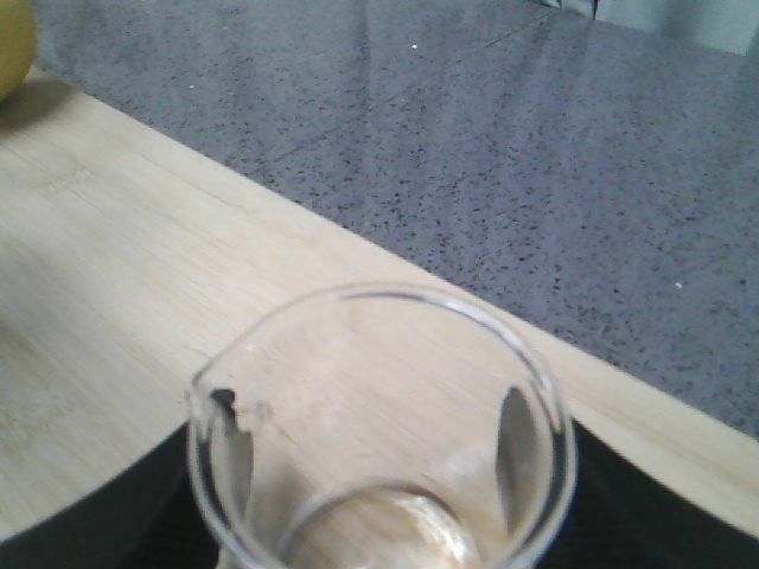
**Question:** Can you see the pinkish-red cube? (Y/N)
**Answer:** N

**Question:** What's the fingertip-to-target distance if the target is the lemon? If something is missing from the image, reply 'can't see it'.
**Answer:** Roughly 23.9 cm.

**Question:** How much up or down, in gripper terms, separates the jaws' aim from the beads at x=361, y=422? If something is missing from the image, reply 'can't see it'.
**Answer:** can't see it

